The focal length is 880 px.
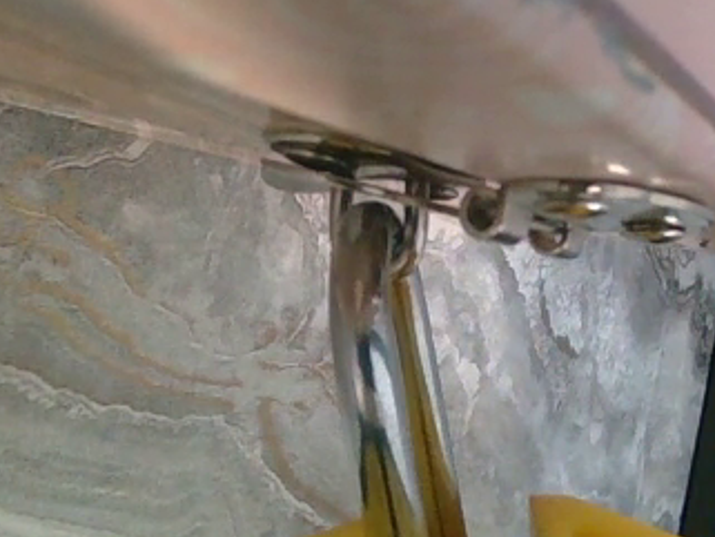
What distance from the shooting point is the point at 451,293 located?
0.632 ft

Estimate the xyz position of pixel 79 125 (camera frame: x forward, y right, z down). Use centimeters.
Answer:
(11.4, -3.5, -1.8)

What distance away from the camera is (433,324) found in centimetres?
18.9

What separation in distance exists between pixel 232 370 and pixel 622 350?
7.17 inches

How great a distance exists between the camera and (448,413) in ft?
0.658

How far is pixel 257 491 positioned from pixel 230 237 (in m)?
0.045

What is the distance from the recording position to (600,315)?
267mm

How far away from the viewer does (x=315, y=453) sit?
0.163 metres

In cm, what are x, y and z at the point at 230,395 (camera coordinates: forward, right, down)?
(14.4, -2.0, 2.0)

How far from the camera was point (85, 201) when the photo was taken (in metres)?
0.117

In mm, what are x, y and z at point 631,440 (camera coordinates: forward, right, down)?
(308, 99, 62)

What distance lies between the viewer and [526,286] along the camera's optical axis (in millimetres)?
223

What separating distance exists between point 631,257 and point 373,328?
9.51 inches

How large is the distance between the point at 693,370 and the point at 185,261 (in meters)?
0.291

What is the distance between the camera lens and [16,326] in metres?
0.112

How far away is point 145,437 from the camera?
0.431 feet
